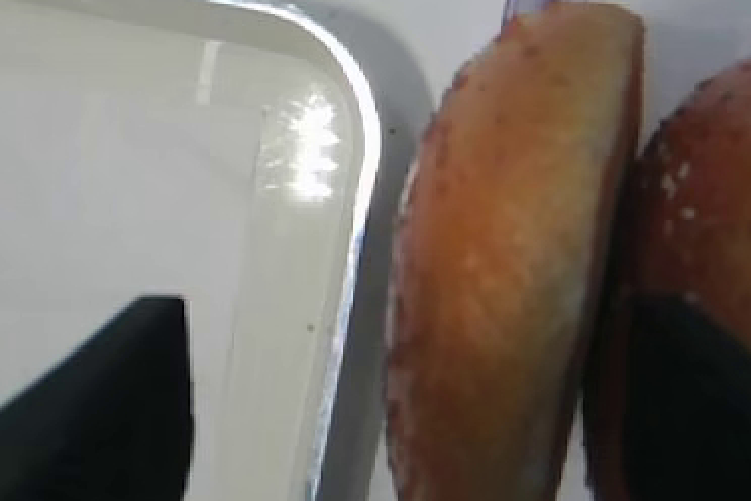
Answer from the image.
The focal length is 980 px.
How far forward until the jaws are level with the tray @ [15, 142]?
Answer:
Around 11.6 cm.
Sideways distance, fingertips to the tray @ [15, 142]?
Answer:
Left: 9.3 cm.
